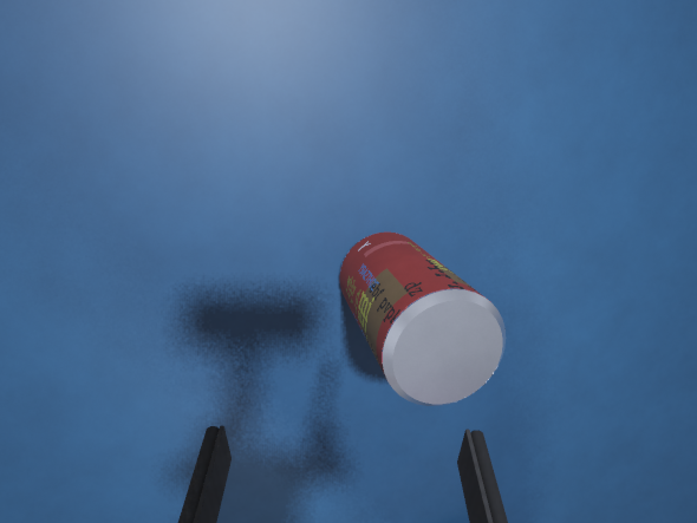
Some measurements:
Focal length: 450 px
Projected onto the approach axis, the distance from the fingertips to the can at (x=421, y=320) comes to 0.101 meters.
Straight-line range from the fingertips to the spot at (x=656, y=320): 0.412 meters.
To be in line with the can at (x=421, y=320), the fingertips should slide 0.035 meters right.
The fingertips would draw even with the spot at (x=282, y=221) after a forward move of 0.211 meters.
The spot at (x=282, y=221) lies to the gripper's left.
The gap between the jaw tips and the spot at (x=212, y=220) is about 0.229 meters.
